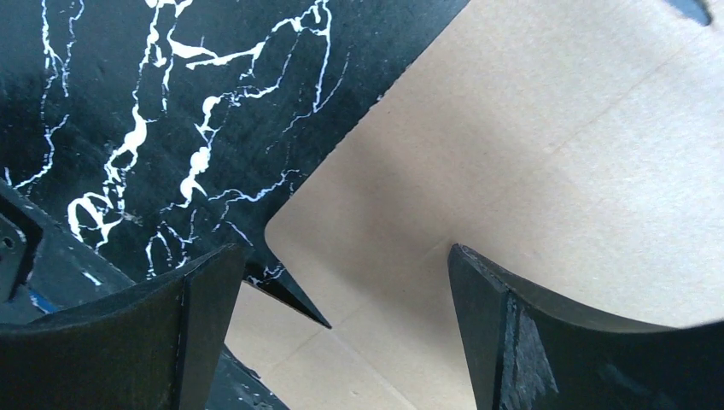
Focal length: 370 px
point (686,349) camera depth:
4.5 centimetres
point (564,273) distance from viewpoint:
14.6 centimetres
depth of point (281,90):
14.8 centimetres
